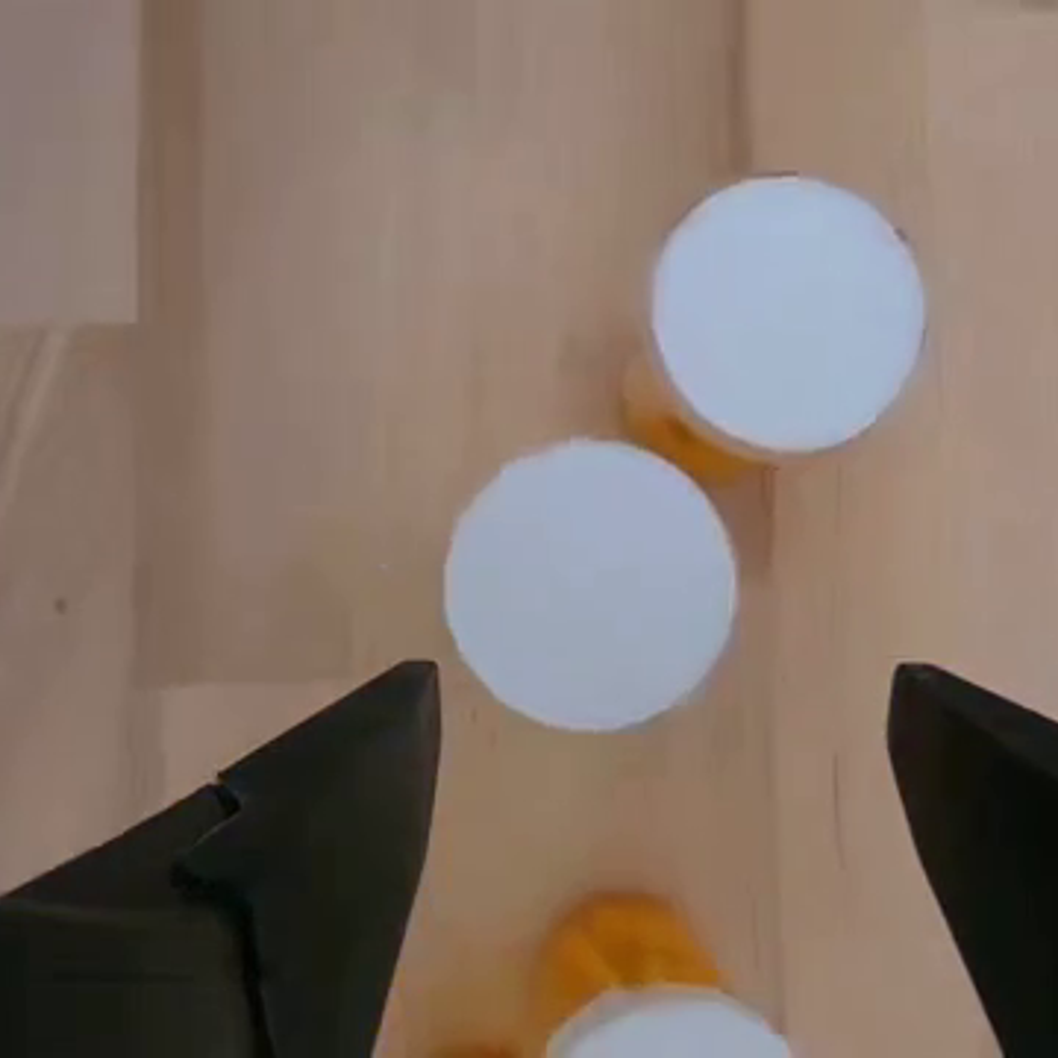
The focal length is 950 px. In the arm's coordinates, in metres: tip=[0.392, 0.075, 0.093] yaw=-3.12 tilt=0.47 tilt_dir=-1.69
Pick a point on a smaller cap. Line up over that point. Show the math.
Smaller cap: pixel (589, 571)
Going straight down, the gripper lands at: (641, 679)
Offset right in the picture ~ -0.009 m
Offset up in the picture ~ 0.016 m
Picture right, in the arm's axes = (cos(yaw), sin(yaw)) = (cos(-3.12), sin(-3.12)) = (-1.000, -0.022)
Picture up, in the arm's axes = (-sin(yaw), cos(yaw)) = (0.022, -1.000)
Move = offset right * picture right + offset up * picture up = -0.009 * (-1.000, -0.022) + 0.016 * (0.022, -1.000) = (0.009, -0.016) m
New position = tip + move = (0.392, 0.075) + (0.009, -0.016) = (0.401, 0.059) m
Length of the move = sqrt(0.009**2 + (-0.016)**2) = 0.018 m
Already lined up (within 0.02 m)? 0.018 < 0.02, so yes
